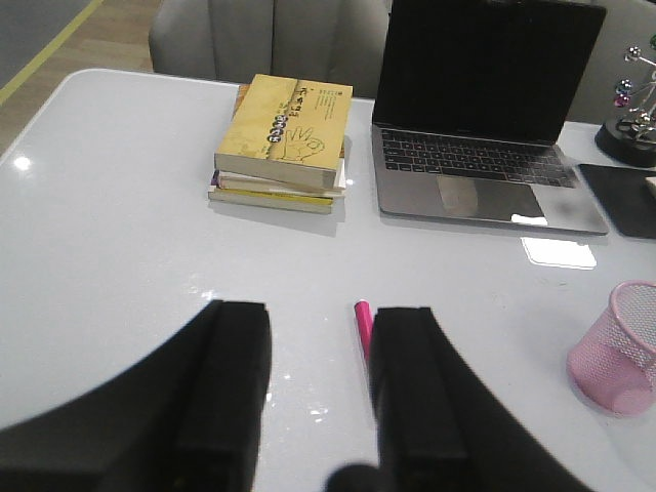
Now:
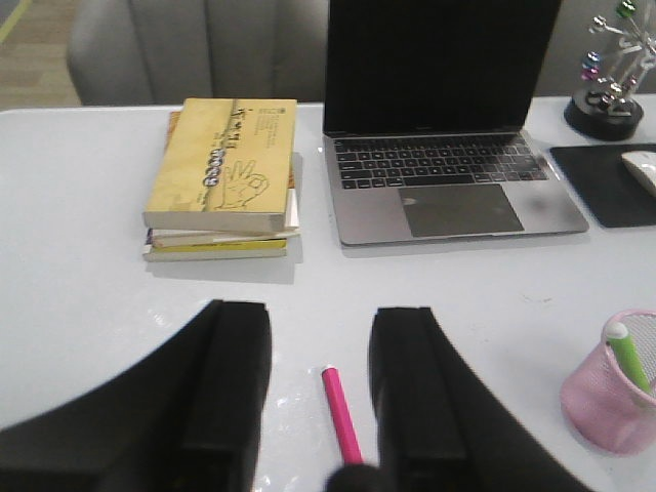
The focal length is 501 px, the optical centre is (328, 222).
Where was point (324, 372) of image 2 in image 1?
[356, 304]
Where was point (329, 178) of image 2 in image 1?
[374, 159]
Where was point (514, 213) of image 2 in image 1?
[540, 210]
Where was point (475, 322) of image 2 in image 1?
[495, 291]
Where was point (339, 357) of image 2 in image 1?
[370, 299]
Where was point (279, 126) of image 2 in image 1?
[336, 105]
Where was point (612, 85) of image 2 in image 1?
[642, 114]
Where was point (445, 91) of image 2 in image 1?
[488, 99]
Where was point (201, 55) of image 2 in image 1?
[265, 52]
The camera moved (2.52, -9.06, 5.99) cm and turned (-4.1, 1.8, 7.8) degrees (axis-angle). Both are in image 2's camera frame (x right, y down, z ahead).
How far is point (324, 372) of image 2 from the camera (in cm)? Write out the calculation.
Same point in image 1: (356, 304)
Lens distortion: small
With the camera's turn undone = (356, 304) rotated by (4.1, -1.8, -7.8) degrees = (348, 264)
Shift in y = 264 - 372 = -108 px
Pixels from centre = 264 - 222 = 42 px
Depth = (focal length * move down - pixels from centre * move ahead) / shift = (501 * (-9.06) - 42 * 5.99) / (-108) = (-4539.06 - 251.58) / (-108) = -4790.64 / (-108) = 44.4 cm
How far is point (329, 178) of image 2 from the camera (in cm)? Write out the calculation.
Same point in image 1: (374, 159)
Lens distortion: small
With the camera's turn undone = (374, 159) rotated by (4.1, -1.8, -7.8) degrees = (347, 118)
Shift in y = 118 - 178 = -60 px
Pixels from centre = 118 - 222 = -104 px
Depth = (focal length * move down - pixels from centre * move ahead) / shift = (501 * (-9.06) - (-104) * 5.99) / (-60) = (-4539.06 - (-622.96)) / (-60) = -3916.1 / (-60) = 65.3 cm
